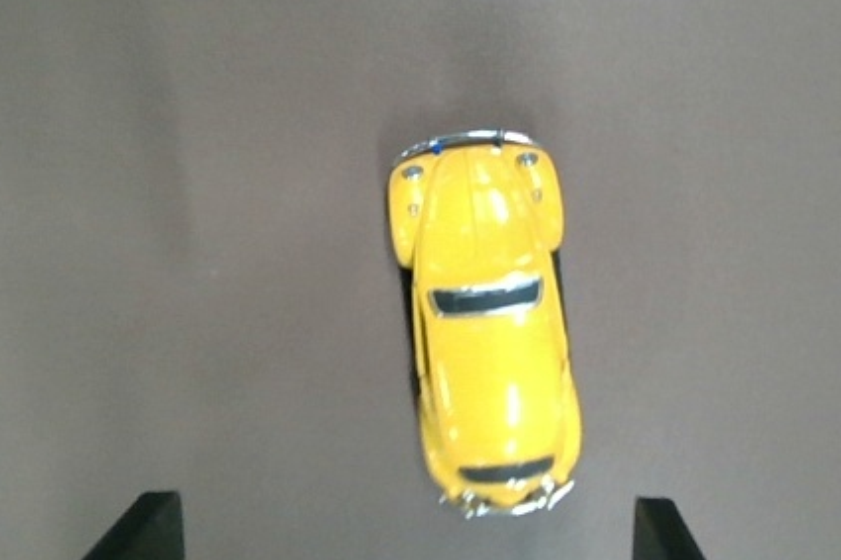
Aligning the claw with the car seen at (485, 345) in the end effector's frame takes 1.6 cm right and 2.7 cm up.
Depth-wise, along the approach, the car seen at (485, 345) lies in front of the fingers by 3.6 cm.
